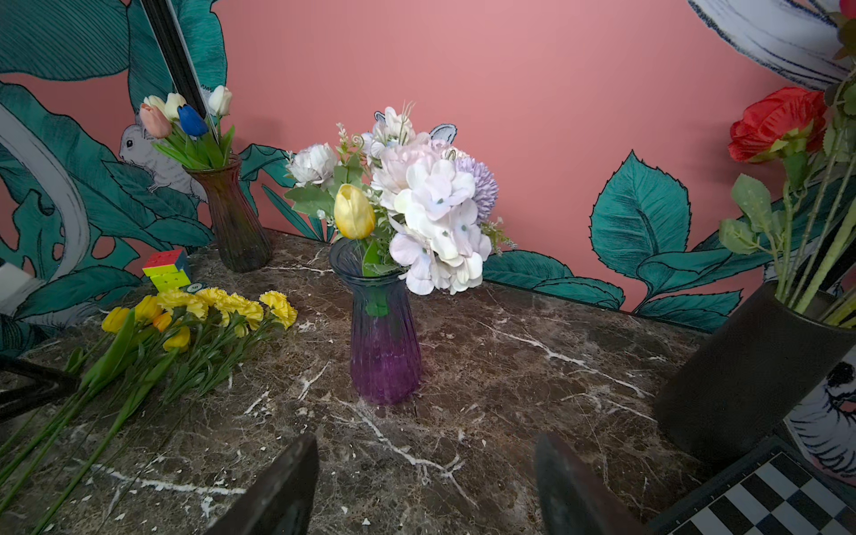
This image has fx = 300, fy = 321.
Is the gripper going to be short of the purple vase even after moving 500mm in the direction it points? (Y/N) N
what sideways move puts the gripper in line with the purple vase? From here, 50mm to the left.
